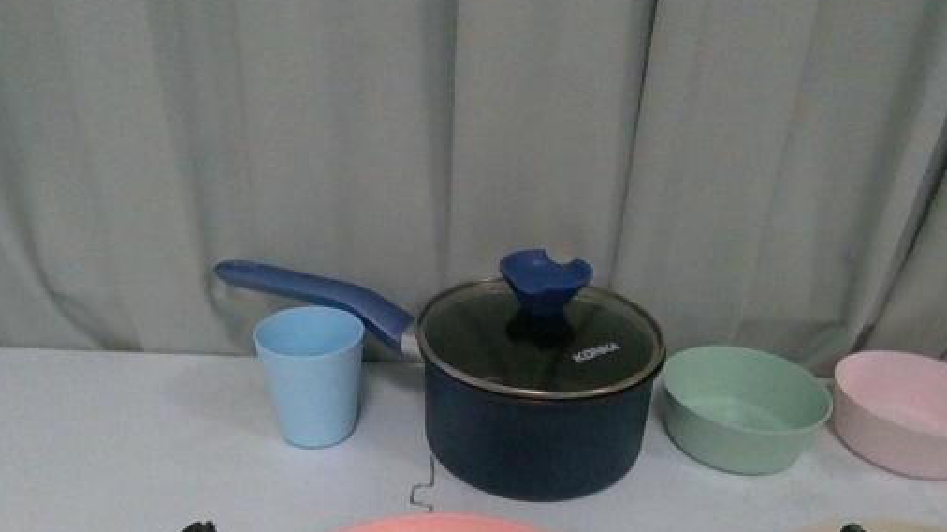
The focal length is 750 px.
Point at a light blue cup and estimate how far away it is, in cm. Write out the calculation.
Pixel: (317, 398)
Edge pixels: (308, 306), (308, 446)
Apparent span = 446 − 306 = 140 px
Real span ≈ 10.4 cm
Distance from the camera = focal length × real span / apparent span = 750 × 10.4 / 140 = 55.7 cm
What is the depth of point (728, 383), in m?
0.607
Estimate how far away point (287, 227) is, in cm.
56.6
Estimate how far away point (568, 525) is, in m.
0.490
